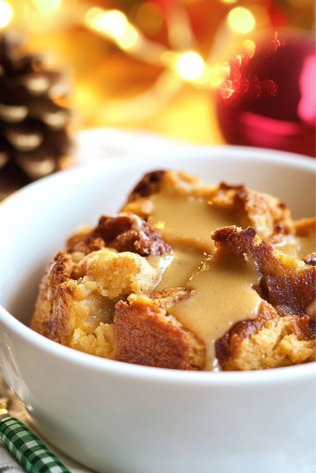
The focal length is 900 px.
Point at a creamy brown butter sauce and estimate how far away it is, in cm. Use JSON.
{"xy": [202, 271], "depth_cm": 28.5}
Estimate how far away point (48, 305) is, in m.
0.303
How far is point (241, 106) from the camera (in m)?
0.398
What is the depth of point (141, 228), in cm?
30.4
